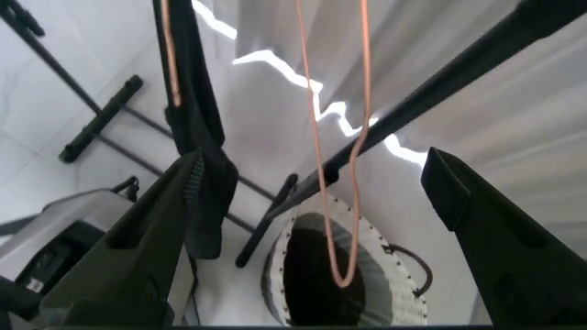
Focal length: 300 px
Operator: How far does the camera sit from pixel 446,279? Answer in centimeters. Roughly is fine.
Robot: 123
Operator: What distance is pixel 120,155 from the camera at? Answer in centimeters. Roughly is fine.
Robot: 108
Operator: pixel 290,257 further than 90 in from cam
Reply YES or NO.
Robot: NO
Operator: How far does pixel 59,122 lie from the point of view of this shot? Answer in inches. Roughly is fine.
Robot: 41
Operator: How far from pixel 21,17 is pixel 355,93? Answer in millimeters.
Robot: 937
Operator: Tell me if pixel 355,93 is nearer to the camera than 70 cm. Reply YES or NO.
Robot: NO
